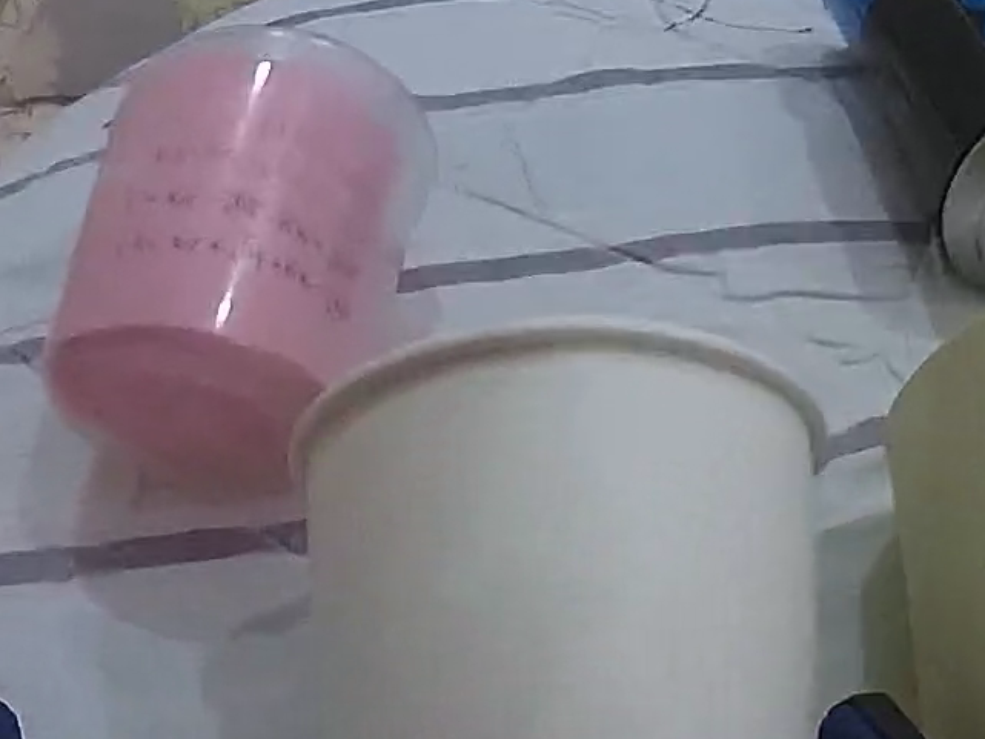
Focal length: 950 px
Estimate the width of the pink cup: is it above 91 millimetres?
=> Nope
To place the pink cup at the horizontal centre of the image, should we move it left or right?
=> Right
